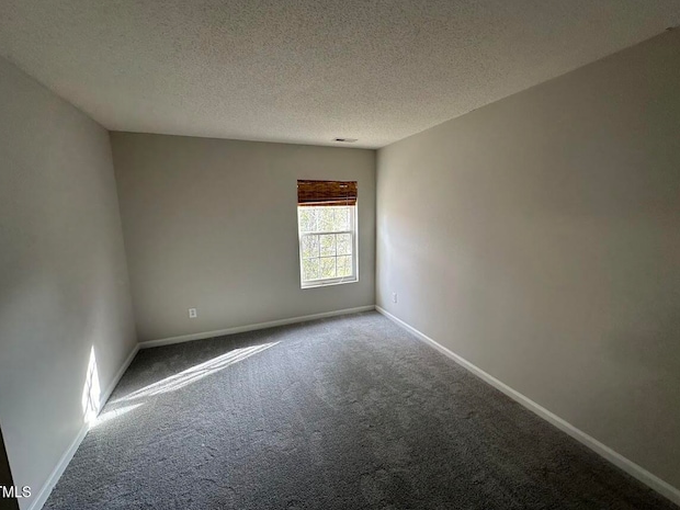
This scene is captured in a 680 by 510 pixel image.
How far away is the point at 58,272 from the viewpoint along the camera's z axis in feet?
6.20

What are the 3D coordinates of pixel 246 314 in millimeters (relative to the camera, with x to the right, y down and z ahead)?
(-1190, 751, 3749)

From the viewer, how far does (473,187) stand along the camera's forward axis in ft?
8.54

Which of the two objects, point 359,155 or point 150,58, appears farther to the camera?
point 359,155

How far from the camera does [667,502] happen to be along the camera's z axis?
152 centimetres

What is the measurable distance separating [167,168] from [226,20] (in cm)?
236

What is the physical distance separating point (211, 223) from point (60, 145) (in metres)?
1.51

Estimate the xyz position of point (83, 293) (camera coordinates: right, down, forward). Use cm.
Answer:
(-191, 29, 220)

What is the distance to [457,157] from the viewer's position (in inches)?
108

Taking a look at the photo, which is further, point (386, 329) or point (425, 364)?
point (386, 329)

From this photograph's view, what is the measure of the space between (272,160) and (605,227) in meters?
3.19

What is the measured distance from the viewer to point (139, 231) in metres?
3.18

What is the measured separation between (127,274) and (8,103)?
200cm

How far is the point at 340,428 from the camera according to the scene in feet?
6.90

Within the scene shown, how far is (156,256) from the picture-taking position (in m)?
3.27

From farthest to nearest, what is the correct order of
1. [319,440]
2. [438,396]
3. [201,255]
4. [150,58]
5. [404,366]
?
[201,255], [404,366], [438,396], [319,440], [150,58]

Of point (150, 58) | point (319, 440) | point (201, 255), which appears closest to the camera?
point (150, 58)

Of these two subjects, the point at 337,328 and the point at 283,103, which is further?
the point at 337,328

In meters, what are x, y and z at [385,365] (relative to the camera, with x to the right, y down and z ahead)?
(0.45, 1.09, 2.92)

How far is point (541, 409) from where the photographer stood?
7.13 ft

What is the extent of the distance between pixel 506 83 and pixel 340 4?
4.62 ft

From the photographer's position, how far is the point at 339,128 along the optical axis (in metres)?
2.98

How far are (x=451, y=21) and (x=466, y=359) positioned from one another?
266 centimetres
